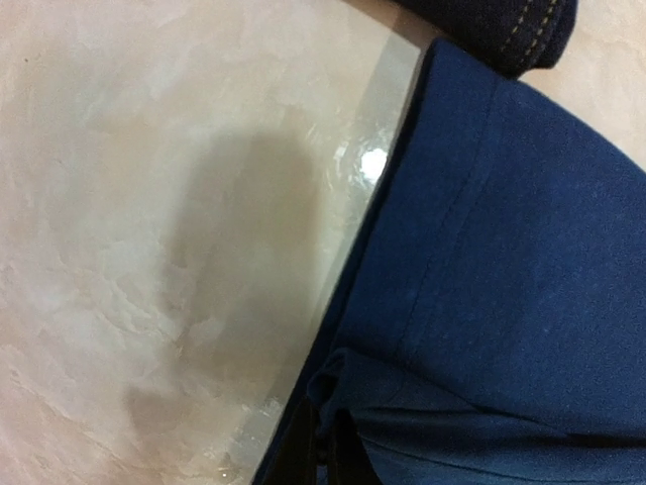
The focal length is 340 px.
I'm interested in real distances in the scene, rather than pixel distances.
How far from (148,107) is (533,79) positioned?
4.96 inches

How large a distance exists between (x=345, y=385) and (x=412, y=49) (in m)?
0.11

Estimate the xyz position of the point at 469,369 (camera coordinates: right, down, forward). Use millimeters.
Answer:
(51, 45, 104)

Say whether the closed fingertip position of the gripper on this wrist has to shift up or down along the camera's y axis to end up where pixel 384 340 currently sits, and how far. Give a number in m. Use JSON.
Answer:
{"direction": "up", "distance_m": 0.021}

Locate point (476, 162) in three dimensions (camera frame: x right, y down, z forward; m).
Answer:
(0.046, -0.022, 0.092)

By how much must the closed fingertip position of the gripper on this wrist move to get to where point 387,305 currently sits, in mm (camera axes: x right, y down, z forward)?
(20, -32, 9)

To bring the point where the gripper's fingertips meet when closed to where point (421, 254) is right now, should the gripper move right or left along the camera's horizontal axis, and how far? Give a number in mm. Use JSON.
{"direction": "right", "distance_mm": 30}

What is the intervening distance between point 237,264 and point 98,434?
0.11 metres

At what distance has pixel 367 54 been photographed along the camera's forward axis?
0.300ft

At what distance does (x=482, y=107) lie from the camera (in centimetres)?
8.9

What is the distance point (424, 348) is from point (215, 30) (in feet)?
0.39

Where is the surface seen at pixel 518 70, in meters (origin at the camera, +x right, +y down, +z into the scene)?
(0.053, -0.045, 0.074)

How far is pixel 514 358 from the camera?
10.3cm

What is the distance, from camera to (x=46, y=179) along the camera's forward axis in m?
0.10

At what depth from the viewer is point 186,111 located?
0.306 ft

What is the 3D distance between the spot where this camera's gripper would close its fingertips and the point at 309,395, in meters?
0.01

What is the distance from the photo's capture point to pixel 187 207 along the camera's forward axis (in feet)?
0.32

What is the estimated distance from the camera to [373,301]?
0.10 m

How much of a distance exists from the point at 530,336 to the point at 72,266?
0.536 ft

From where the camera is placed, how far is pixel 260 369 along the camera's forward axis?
105 mm

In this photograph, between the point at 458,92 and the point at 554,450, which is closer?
the point at 458,92

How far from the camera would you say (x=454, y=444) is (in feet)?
0.36

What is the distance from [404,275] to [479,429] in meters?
0.07
